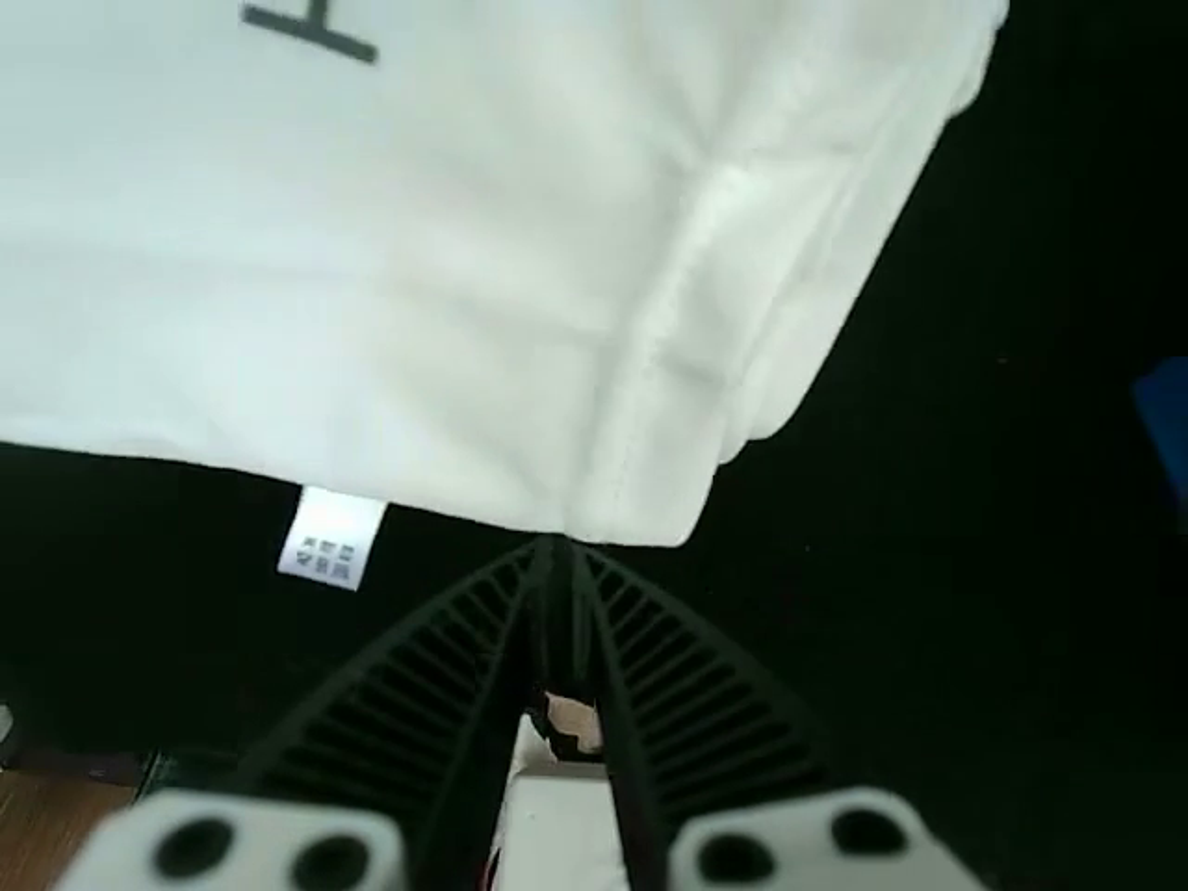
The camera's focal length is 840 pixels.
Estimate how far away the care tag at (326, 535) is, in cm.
20.7
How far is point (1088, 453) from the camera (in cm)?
17.8
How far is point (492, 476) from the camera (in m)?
0.170
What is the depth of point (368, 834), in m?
0.073
